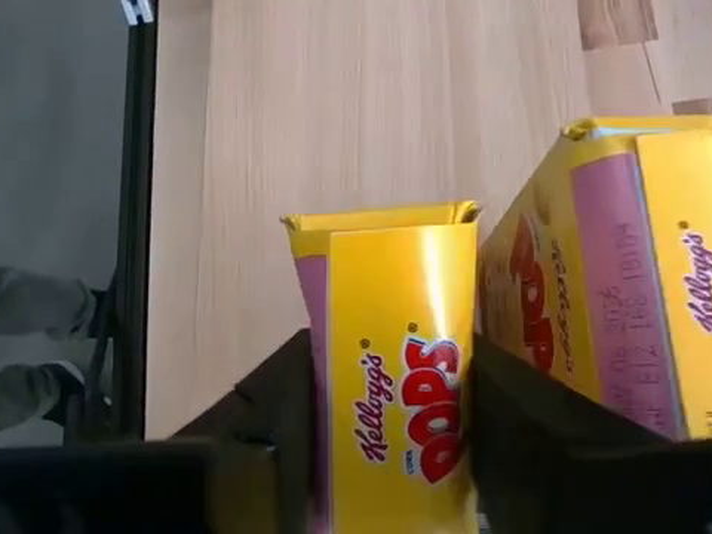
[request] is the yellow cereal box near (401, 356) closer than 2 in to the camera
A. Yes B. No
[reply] B. No
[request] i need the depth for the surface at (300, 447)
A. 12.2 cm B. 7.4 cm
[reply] B. 7.4 cm
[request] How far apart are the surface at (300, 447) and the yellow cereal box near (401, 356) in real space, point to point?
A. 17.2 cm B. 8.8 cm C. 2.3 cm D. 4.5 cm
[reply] C. 2.3 cm
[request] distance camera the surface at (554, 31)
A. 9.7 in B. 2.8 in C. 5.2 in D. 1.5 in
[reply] A. 9.7 in
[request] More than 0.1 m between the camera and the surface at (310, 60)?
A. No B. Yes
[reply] B. Yes
